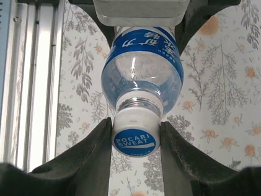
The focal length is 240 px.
What's the approach distance from the fingertips to the bottle @ 141,68 (inches)? -> approximately 1.6 inches
With respect to the gripper, is the slotted aluminium rail @ 21,58 located on the left or on the right? -> left
Straight-line distance, gripper fingertips to the white cap @ 136,131 (inches)? -> approximately 0.5 inches
What is the remaining forward travel for the fingers to reach the slotted aluminium rail @ 21,58 (inches)? -> approximately 8.8 inches
